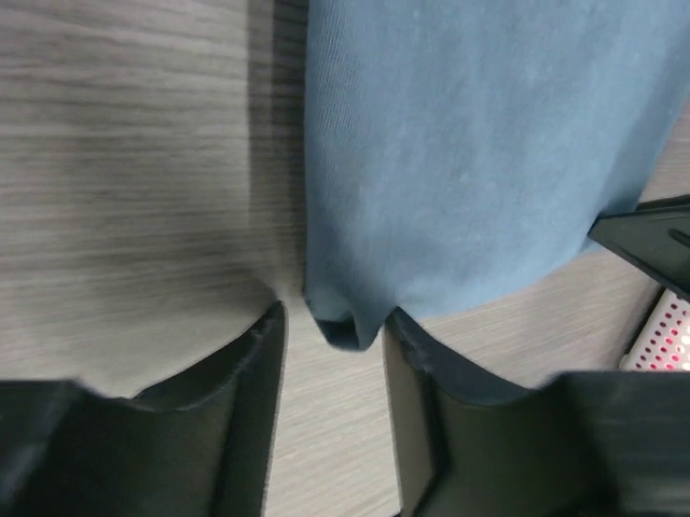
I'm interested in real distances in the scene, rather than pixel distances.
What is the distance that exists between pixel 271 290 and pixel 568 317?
0.854ft

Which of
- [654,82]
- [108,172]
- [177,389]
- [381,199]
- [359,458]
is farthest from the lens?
[359,458]

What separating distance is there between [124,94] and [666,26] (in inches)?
8.38

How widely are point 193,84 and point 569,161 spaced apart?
15.1 cm

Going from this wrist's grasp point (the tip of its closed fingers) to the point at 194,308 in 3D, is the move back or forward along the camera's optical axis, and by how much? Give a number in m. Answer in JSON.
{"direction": "back", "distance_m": 0.018}

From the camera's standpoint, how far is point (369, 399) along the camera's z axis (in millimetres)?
212

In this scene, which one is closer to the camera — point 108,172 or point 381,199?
point 108,172

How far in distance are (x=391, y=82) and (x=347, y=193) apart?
3.2 cm

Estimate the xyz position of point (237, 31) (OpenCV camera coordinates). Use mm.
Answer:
(-26, -56, 102)

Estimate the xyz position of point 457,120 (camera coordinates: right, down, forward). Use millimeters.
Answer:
(35, -44, 130)

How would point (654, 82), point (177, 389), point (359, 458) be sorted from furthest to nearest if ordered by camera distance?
point (359, 458)
point (654, 82)
point (177, 389)

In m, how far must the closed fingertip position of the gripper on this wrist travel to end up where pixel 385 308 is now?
0.017

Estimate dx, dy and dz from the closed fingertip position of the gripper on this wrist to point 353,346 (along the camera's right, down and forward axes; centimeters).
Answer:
(0.6, 1.2, 0.1)

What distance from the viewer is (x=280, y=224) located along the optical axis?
134 mm

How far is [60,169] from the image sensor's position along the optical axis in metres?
0.095

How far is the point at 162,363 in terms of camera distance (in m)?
0.134

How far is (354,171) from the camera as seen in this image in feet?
0.391

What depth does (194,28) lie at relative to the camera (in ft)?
0.316

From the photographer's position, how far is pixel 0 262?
0.096 metres

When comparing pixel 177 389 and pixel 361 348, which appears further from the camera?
pixel 361 348

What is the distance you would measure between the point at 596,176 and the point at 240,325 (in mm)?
174

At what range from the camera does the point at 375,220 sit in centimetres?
13.1

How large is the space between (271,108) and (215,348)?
3.15 inches

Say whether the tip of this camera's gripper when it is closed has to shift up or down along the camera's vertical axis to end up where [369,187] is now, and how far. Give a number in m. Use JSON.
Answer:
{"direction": "up", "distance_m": 0.040}

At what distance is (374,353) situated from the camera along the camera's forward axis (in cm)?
19.6

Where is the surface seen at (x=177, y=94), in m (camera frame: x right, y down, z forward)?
(-0.040, -0.040, 0.101)

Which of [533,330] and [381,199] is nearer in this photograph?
[381,199]
